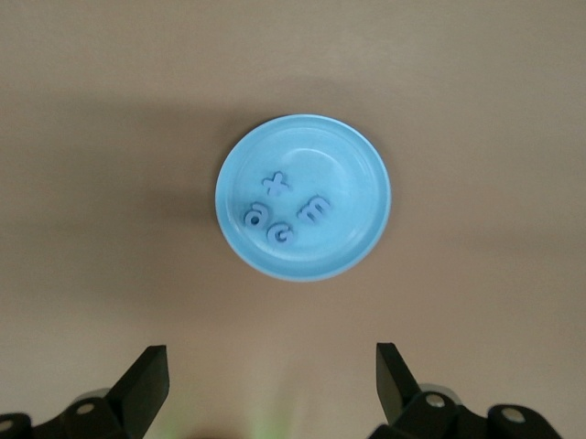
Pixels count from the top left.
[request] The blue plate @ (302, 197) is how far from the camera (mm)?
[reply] 411 millimetres
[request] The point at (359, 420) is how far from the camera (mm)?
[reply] 555 millimetres
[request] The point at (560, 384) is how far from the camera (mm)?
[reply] 533 millimetres
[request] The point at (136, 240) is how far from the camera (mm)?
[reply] 434 millimetres
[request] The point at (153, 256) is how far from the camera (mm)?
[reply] 442 millimetres
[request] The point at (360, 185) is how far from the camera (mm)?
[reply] 401 millimetres
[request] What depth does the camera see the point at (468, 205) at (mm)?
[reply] 424 millimetres
